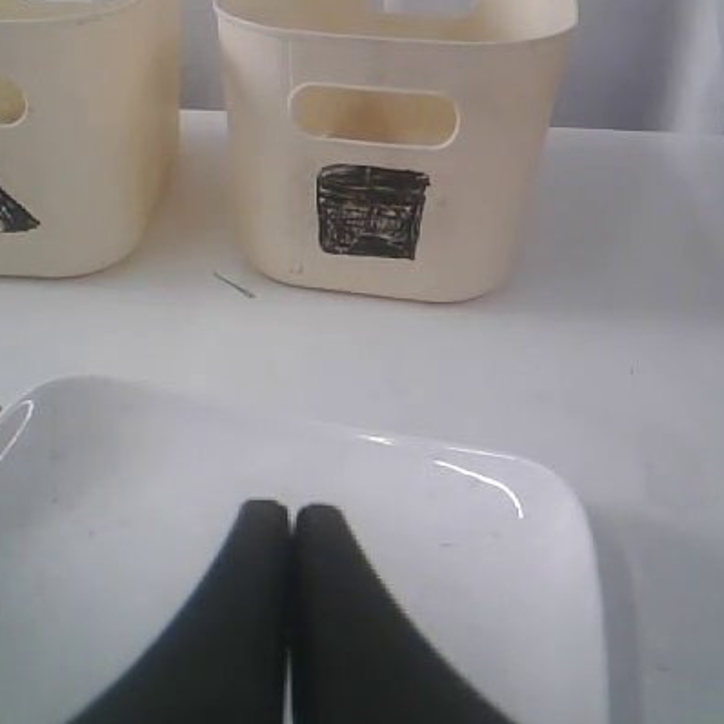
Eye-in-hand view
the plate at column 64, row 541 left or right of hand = left
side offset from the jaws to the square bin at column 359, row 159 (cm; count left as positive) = -4.1
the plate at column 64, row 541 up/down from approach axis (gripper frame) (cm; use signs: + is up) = -14.2
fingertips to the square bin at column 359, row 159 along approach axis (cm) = 37.3
